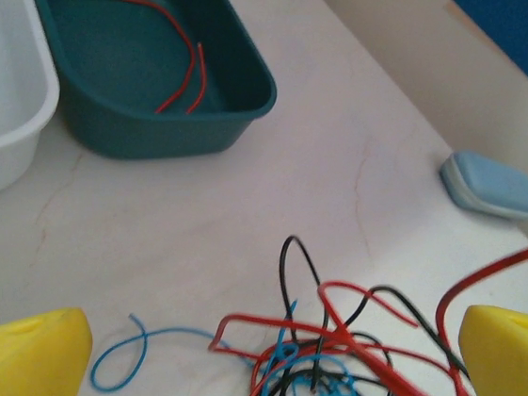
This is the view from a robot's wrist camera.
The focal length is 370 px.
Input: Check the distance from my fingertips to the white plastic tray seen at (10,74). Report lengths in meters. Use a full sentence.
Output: The gap between the jaw tips and the white plastic tray seen at (10,74) is about 0.270 m.
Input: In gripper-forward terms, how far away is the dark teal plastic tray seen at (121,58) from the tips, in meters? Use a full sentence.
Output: The approach depth from the fingertips to the dark teal plastic tray seen at (121,58) is about 0.274 m.
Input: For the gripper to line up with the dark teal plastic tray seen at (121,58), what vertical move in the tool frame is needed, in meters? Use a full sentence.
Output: From the hand camera's perspective, the dark teal plastic tray seen at (121,58) is offset from the gripper centerline by 0.034 m up.
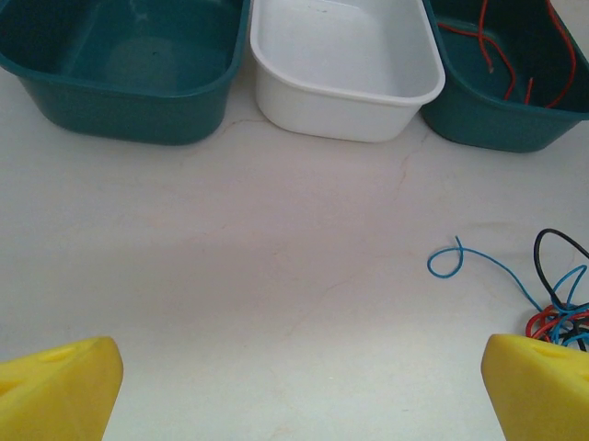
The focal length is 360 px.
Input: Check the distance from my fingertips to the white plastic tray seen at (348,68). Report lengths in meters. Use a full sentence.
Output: The gap between the jaw tips and the white plastic tray seen at (348,68) is about 0.351 m.
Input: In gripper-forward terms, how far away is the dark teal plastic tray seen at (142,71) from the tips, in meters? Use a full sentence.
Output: The approach depth from the fingertips to the dark teal plastic tray seen at (142,71) is about 0.280 m.
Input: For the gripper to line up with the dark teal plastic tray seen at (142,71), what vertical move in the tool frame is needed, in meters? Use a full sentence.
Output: From the hand camera's perspective, the dark teal plastic tray seen at (142,71) is offset from the gripper centerline by 0.053 m up.
